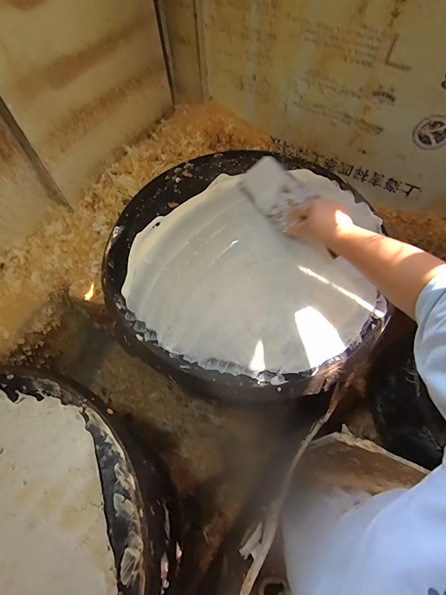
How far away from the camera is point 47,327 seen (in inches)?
31.06

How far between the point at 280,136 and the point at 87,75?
56.8 centimetres

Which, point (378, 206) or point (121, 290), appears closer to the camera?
point (121, 290)

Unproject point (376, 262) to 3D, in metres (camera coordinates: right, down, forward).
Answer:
(0.211, -0.049, 0.420)

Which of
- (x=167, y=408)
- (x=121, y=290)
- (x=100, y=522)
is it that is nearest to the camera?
(x=100, y=522)

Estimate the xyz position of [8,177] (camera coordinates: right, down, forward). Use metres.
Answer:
(-0.506, -0.282, 0.722)

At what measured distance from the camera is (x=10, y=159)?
0.713 metres

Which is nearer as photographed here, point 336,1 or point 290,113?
point 336,1

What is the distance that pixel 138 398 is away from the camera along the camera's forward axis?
1.124 m

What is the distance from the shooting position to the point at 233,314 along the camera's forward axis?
591mm

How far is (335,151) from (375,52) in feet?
0.869

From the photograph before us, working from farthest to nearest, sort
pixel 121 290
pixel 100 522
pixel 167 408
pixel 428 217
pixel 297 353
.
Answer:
pixel 167 408 > pixel 428 217 > pixel 121 290 > pixel 297 353 > pixel 100 522

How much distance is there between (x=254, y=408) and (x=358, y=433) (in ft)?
1.139

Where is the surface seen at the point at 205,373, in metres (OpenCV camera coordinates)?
(-0.032, 0.137, 0.554)

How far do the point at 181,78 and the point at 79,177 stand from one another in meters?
0.477

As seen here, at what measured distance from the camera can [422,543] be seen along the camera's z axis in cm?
22.9

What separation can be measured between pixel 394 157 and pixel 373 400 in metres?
0.719

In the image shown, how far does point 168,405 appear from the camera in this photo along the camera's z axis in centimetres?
111.4

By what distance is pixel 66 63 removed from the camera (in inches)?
26.83

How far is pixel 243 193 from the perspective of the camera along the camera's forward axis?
2.358 ft

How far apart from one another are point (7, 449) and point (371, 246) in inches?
25.36

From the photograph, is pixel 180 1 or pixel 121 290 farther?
pixel 180 1

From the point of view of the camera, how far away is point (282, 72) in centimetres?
82.5
